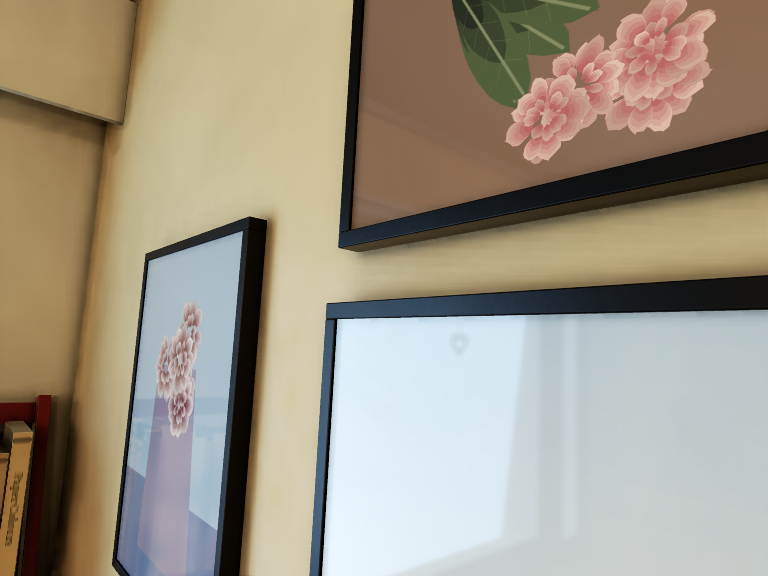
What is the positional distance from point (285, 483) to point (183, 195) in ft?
1.476

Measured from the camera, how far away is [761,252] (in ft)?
0.635

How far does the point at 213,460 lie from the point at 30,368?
78.5 centimetres

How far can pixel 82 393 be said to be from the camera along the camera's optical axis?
102.3 centimetres

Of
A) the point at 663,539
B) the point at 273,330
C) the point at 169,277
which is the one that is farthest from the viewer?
the point at 169,277

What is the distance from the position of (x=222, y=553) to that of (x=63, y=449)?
2.697 feet

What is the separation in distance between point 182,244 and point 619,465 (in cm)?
55.4

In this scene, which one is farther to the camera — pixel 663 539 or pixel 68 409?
pixel 68 409

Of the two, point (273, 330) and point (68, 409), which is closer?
point (273, 330)

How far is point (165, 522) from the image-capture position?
565 mm

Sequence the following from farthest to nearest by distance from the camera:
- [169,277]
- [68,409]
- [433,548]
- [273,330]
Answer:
1. [68,409]
2. [169,277]
3. [273,330]
4. [433,548]

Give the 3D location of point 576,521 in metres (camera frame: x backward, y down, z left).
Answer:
(-0.217, 0.100, -0.083)

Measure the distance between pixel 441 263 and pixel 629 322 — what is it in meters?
0.131

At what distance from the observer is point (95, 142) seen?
1144 millimetres

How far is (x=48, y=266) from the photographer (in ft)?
3.512

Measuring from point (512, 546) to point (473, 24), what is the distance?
284 millimetres

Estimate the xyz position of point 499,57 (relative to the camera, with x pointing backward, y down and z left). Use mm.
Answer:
(-280, -128, -64)

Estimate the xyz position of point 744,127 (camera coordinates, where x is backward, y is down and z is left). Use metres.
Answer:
(-0.187, -0.059, -0.134)

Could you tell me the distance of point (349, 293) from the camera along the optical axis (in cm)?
38.7

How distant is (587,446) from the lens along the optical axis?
0.217m

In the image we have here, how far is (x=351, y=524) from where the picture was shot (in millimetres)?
327

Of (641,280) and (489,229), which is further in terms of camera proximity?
(489,229)

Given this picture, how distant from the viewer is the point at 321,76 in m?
0.458
